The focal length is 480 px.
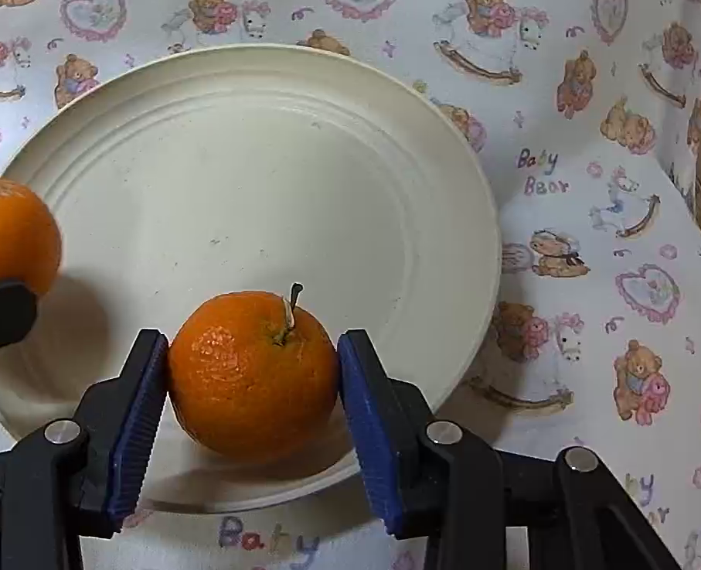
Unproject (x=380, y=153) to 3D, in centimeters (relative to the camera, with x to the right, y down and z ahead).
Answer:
(1.3, -5.2, 18.5)

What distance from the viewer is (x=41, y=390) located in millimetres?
130

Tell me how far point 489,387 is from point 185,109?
175 millimetres

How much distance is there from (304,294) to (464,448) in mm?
92

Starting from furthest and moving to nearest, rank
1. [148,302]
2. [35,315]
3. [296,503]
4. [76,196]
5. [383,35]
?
1. [383,35]
2. [76,196]
3. [148,302]
4. [296,503]
5. [35,315]

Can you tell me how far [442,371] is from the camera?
0.130 meters

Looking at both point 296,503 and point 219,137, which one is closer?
point 296,503

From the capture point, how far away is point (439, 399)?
121 mm

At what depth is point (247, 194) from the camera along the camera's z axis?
0.588ft

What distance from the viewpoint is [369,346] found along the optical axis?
0.114 meters

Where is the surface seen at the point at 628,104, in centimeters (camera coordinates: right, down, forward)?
(16.4, -9.2, 22.2)

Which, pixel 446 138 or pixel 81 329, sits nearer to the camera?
pixel 81 329

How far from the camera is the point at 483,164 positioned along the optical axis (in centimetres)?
21.4

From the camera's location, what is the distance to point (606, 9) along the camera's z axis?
178 millimetres

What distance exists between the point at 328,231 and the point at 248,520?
0.103 m

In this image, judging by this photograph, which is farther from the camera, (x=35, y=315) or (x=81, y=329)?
(x=81, y=329)

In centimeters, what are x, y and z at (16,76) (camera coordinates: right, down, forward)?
(-18.2, -11.3, 19.6)

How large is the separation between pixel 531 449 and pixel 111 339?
15.1cm

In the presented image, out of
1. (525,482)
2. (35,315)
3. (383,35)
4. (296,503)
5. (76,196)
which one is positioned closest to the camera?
(525,482)

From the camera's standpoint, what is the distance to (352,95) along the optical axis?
19.3cm

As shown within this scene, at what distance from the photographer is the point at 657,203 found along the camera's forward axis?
0.705 ft

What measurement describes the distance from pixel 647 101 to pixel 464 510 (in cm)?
25.5

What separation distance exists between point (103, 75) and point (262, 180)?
0.380 ft
